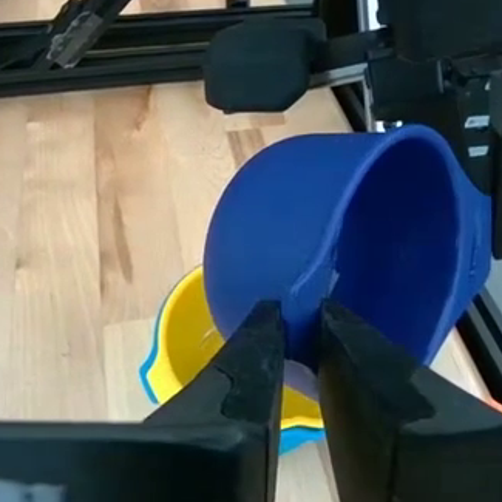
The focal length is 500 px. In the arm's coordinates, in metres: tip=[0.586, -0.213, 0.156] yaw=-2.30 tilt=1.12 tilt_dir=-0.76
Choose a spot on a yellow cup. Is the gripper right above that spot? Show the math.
Yellow cup: pixel (190, 354)
Going straight down, the gripper lands at: (294, 319)
Gap right in the picture ≈ -0.031 m
Gap up in the picture ≈ 0.057 m (as if seen from straight overhead; perspective puts the point's pixel below the landing spot)
Picture right, in the arm's axes = (cos(yaw), sin(yaw)) = (cos(-2.30), sin(-2.30)) = (-0.666, -0.746)
Picture up, in the arm's axes = (-sin(yaw), cos(yaw)) = (0.746, -0.666)
Move = gap right · picture right + gap up · picture up = -0.031 · (-0.666, -0.746) + 0.057 · (0.746, -0.666) = (0.063, -0.015) m
Target = tip + move = (0.586, -0.213) + (0.063, -0.015) = (0.649, -0.228) m
Length of the move = √(0.063² + (-0.015)²) = 0.065 m
Lined up (within 0.02 m)? 0.065 ≥ 0.02, so no
